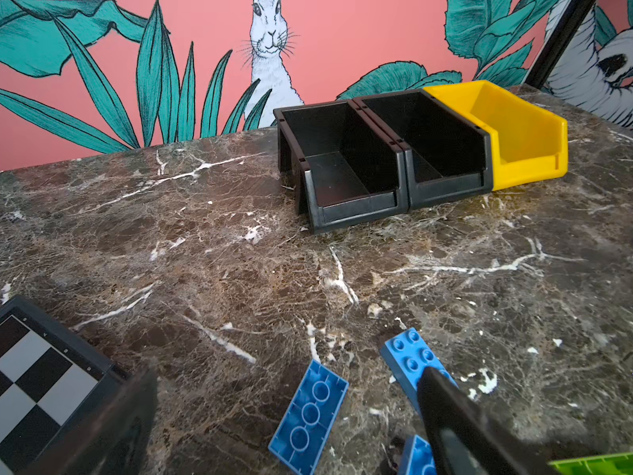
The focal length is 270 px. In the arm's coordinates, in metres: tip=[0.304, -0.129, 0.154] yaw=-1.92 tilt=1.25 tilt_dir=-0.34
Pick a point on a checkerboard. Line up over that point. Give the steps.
Checkerboard: at (6, 390)
Where the gripper would land: (282, 447)
Offset right in the picture ≈ -0.197 m
Offset up in the picture ≈ 0.028 m
Picture right, in the arm's axes = (cos(yaw), sin(yaw)) = (cos(-1.92), sin(-1.92)) = (-0.342, -0.940)
Picture up, in the arm's axes = (-sin(yaw), cos(yaw)) = (0.940, -0.342)
Move = offset right * picture right + offset up * picture up = -0.197 * (-0.342, -0.940) + 0.028 * (0.940, -0.342) = (0.094, 0.176) m
Goal = tip + move = (0.304, -0.129) + (0.094, 0.176) = (0.398, 0.047) m
Distance to move = sqrt(0.094^2 + 0.176^2) = 0.200 m
Lined up to begin with (within 0.02 m)? 0.200 >= 0.02, so no
